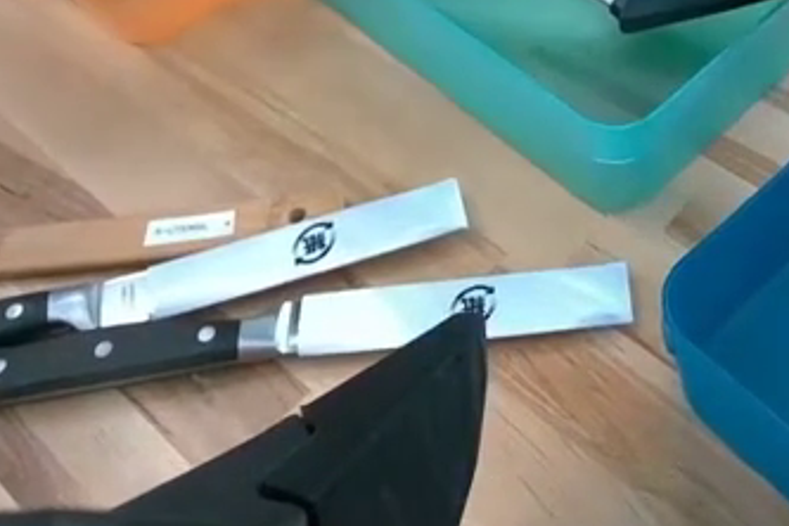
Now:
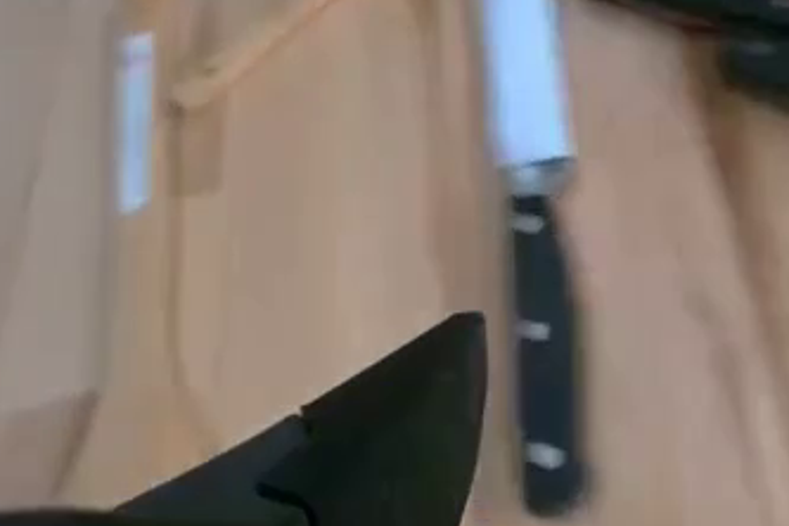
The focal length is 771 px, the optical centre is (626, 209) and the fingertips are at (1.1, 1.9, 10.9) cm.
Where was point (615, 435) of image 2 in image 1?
out of view
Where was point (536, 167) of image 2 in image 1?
out of view
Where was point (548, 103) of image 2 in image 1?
out of view
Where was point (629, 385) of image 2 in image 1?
out of view
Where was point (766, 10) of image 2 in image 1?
[1, 326]
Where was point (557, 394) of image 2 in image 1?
out of view
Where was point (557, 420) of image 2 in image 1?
out of view
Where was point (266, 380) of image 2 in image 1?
out of view
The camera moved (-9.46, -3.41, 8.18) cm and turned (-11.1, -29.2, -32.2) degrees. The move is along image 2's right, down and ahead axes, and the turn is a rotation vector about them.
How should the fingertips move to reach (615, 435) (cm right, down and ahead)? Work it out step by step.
Same point in image 1: out of view, so can't triangulate
Depth ≈ 22.7 cm
Right of the camera = (x - centre x) * depth / focal length = (615 - 626) * 22.7 / 771 = -0.3 cm
Down from the camera = (y - centre y) * depth / focal length = (435 - 209) * 22.7 / 771 = 6.7 cm
Offset = (right, down, depth) - fingertips = (-0.3, 6.7, 22.7) - (1.1, 1.9, 10.9) = (-1.4, 4.8, 11.8) cm
Between the fingers? no
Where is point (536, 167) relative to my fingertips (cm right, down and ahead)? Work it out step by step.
Same point in image 1: out of view, so can't triangulate
Depth ≈ 26.0 cm
Right of the camera = (x - centre x) * depth / focal length = (536 - 626) * 26.0 / 771 = -3.0 cm
Down from the camera = (y - centre y) * depth / focal length = (167 - 209) * 26.0 / 771 = -1.4 cm
Offset = (right, down, depth) - fingertips = (-3.0, -1.4, 26.0) - (1.1, 1.9, 10.9) = (-4.1, -3.3, 15.1) cm
Between the fingers? no
